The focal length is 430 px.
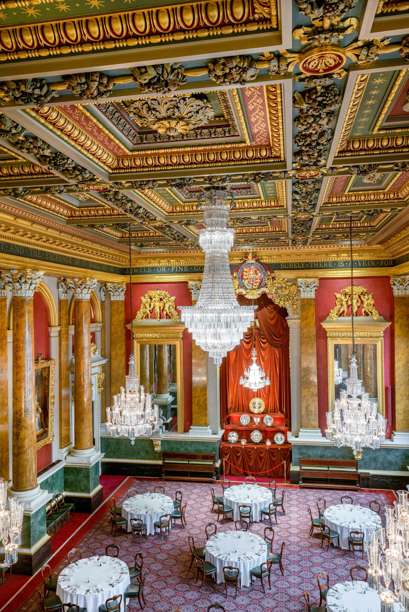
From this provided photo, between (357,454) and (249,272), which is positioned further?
(249,272)

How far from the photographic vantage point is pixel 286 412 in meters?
13.3

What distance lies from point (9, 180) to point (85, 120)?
5.82 ft

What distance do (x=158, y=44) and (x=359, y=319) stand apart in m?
10.5

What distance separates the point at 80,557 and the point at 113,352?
265 inches

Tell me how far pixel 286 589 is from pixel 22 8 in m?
8.82

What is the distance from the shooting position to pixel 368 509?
9.30m

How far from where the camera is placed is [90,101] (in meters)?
3.23

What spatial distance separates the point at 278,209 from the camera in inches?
296

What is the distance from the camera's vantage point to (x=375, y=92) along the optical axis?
364 centimetres

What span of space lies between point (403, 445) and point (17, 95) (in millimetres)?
11788

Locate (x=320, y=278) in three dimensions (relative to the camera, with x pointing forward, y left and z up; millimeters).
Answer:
(12203, -3293, 787)

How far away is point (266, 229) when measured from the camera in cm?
982

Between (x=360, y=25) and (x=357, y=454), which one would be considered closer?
(x=360, y=25)

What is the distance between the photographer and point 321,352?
482 inches

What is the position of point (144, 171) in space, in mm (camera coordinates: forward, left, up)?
(5094, 707, 1589)

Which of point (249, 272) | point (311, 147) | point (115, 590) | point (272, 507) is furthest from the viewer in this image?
point (249, 272)

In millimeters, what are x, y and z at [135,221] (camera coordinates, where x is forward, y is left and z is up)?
(7859, 1253, 1545)

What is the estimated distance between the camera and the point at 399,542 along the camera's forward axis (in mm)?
4957

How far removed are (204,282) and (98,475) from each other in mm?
7796

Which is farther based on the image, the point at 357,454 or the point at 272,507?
the point at 272,507

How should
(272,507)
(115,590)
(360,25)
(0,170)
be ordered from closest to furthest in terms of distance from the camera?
(360,25) → (0,170) → (115,590) → (272,507)

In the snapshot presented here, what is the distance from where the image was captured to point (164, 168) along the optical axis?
5004 millimetres
